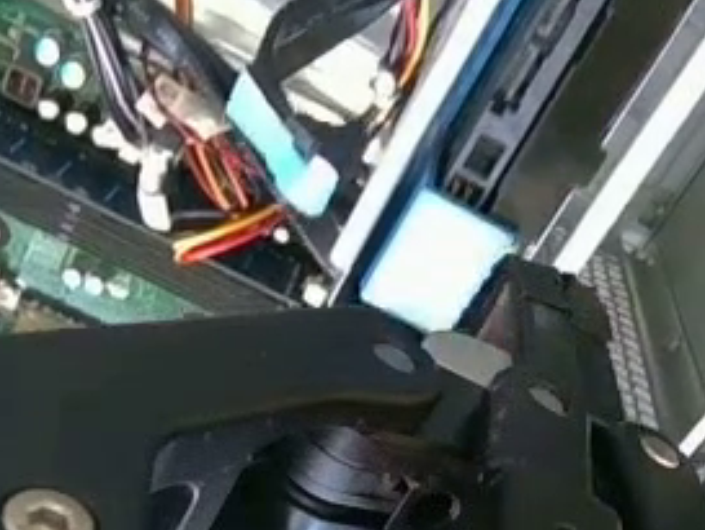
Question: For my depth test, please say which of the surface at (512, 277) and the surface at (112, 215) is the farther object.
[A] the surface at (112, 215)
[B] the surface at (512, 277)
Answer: [A]

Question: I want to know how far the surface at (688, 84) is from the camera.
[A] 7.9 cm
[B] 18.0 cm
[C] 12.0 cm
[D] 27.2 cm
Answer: [B]

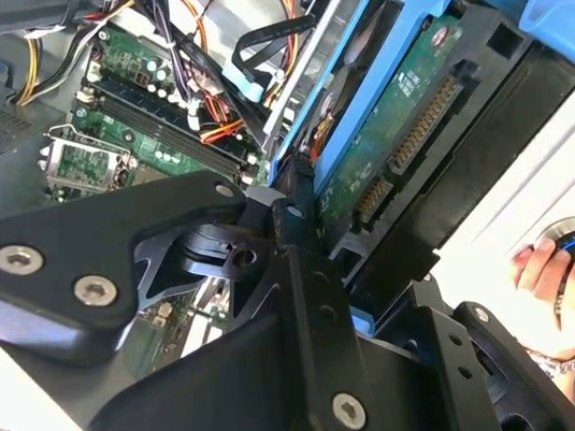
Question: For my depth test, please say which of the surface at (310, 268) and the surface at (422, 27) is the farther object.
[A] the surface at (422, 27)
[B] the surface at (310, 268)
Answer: [A]

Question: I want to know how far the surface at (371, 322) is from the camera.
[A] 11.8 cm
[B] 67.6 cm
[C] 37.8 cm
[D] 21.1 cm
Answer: [A]

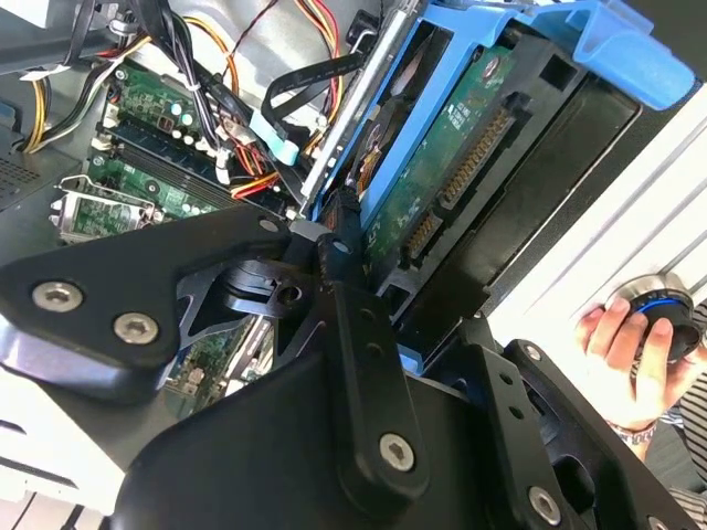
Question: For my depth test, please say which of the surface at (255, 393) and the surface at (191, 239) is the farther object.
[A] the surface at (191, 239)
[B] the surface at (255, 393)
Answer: [A]

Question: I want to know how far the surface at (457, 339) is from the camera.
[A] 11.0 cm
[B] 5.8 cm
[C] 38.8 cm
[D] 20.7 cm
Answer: [A]

